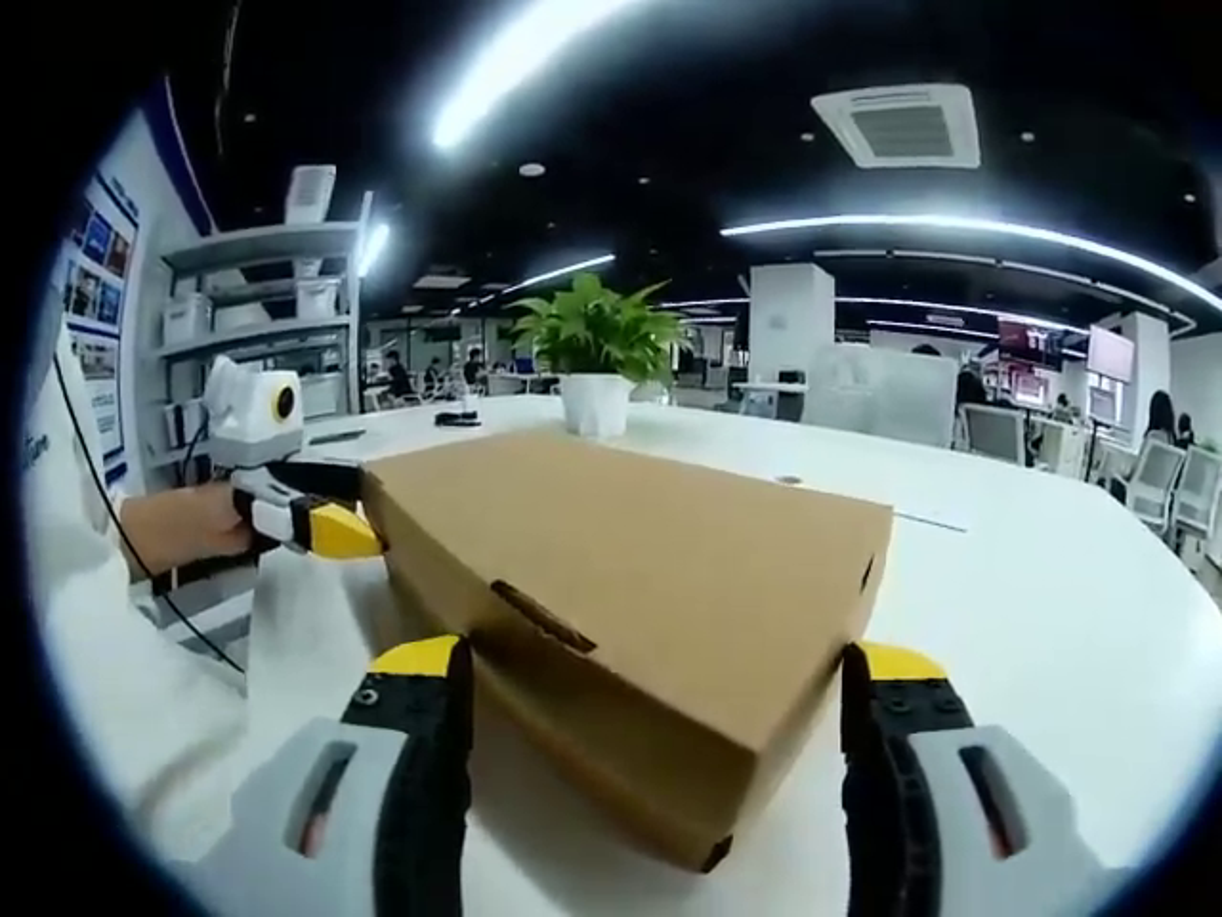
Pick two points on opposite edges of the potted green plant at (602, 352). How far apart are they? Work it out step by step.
Real size ≈ 27.1 cm
Edge pixels: (557, 373), (677, 319)
Size in the image = √((677 − 557)² + (373 − 319)²) = 132 px
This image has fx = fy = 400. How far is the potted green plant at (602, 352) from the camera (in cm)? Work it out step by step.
Depth = focal length × real size ÷ size in the image = 400 × 27.1 ÷ 132 = 82.1 cm
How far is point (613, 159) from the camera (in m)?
2.549
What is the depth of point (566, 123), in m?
2.010
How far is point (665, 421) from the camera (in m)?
1.050
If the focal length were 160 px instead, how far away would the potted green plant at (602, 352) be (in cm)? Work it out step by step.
Depth = focal length × real size ÷ size in the image = 160 × 27.1 ÷ 132 = 32.8 cm
